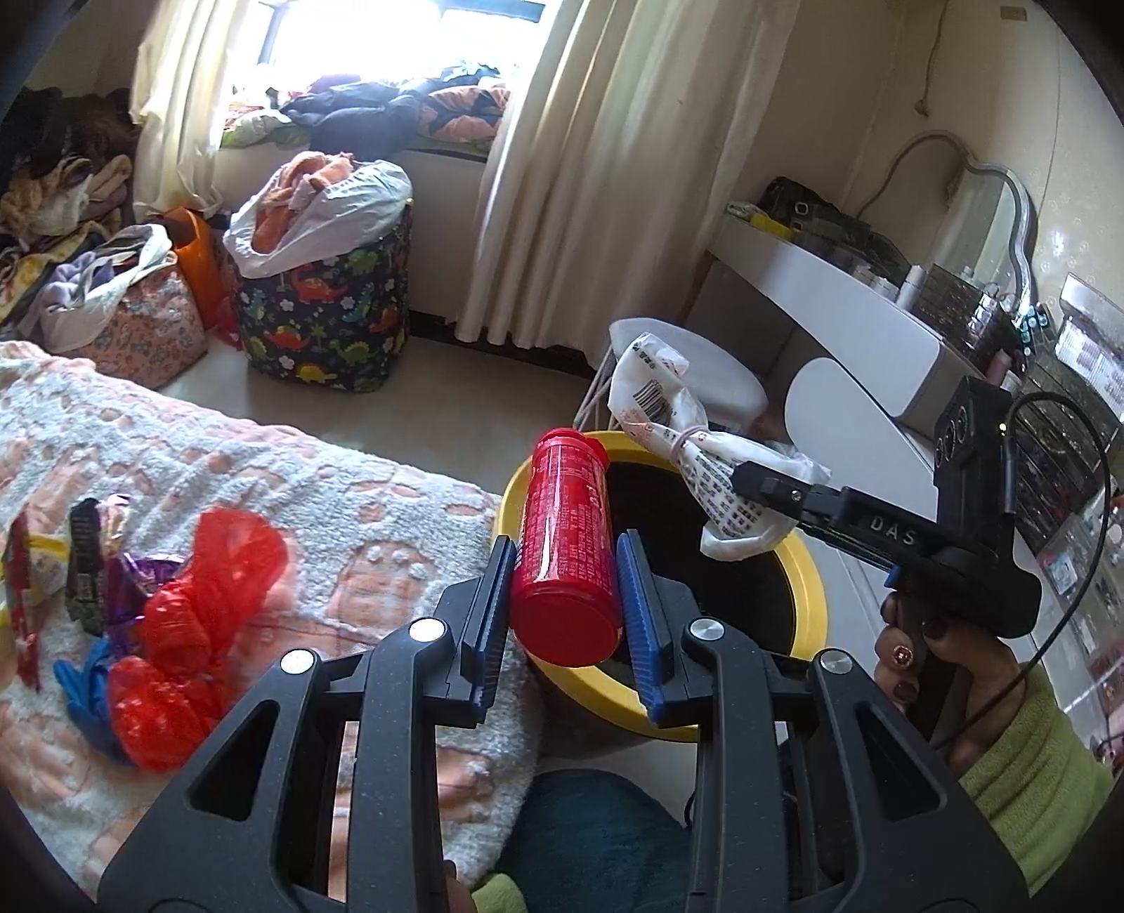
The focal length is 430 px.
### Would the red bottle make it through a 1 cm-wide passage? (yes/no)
No.

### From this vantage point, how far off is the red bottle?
11 cm.

